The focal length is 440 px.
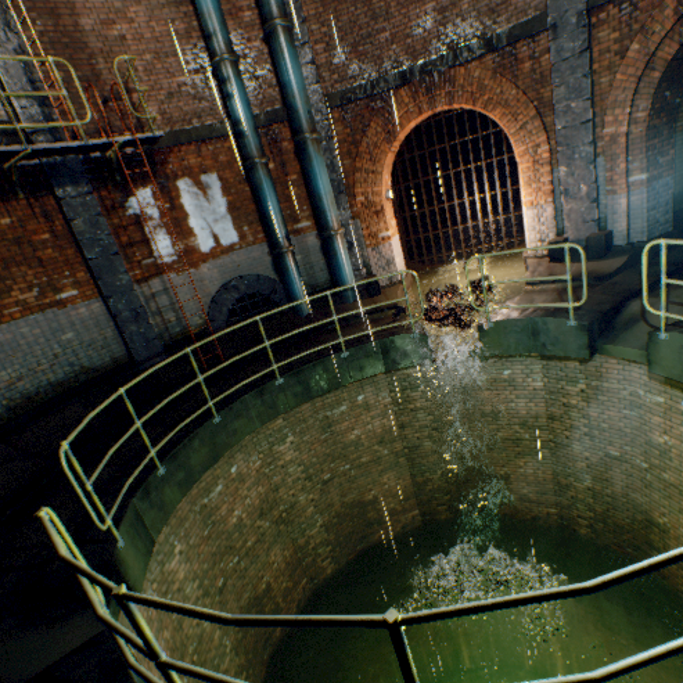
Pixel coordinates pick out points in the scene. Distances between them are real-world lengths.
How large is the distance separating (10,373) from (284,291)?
600cm

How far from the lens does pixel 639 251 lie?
29.7 feet

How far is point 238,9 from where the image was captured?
33.6 feet

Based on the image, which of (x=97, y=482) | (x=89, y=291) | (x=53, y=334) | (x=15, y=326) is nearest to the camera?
(x=97, y=482)

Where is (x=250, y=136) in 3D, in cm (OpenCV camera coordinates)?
(-200, -447, 1026)

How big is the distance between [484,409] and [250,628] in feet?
20.6

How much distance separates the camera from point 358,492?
32.6ft

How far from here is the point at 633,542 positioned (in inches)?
319

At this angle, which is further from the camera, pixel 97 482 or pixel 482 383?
pixel 482 383

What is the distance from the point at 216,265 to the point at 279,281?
155 cm

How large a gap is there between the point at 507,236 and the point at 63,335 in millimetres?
14599

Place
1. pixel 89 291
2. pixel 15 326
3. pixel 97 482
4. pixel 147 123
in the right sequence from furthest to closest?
pixel 147 123 > pixel 89 291 > pixel 15 326 > pixel 97 482

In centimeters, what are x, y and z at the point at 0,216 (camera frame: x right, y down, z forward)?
(-600, -216, 817)

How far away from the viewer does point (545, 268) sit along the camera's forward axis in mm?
9970

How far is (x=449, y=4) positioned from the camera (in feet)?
32.1

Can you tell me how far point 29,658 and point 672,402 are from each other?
8459 mm

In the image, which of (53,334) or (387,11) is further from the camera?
(387,11)

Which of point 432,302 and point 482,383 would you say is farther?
point 432,302

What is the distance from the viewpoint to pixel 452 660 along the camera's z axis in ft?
39.4

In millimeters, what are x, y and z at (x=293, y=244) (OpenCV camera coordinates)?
(-1217, -2414, 11555)

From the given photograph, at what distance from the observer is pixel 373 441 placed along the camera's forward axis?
9754mm

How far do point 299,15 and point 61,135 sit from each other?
18.2 ft

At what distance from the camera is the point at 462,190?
23799mm
